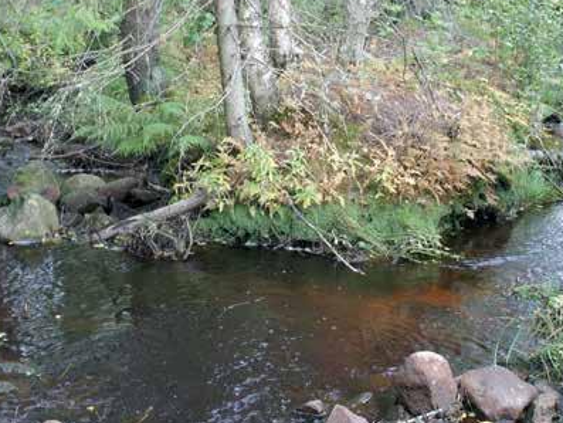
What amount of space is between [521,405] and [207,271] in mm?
3805

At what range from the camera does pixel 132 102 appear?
12.1 meters

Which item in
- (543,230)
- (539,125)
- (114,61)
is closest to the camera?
(114,61)

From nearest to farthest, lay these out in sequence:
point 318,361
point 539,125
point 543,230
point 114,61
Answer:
1. point 318,361
2. point 114,61
3. point 543,230
4. point 539,125

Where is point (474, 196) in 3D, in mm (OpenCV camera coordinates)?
(2253, -174, 10118)

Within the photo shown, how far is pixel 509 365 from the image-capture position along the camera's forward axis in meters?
6.60

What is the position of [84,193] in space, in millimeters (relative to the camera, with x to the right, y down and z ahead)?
(-2337, -212, 10413)

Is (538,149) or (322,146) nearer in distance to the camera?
(322,146)

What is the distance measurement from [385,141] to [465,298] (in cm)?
248

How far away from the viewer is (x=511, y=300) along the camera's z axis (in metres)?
7.89

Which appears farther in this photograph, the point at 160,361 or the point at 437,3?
the point at 437,3

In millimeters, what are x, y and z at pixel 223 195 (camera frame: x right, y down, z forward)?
(-620, -175, 9340)

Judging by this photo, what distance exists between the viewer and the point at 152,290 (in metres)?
8.31

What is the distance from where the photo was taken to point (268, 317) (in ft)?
25.2

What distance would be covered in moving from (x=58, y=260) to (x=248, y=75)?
9.48 ft

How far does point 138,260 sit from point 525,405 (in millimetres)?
4579

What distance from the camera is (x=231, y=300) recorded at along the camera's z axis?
26.4 feet

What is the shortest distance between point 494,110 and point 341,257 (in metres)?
3.81

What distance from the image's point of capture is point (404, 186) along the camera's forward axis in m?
9.47

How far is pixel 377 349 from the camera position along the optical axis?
6997mm

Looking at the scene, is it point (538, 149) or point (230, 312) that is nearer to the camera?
point (230, 312)

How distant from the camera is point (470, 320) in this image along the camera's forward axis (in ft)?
24.6

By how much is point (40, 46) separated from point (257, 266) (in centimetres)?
581
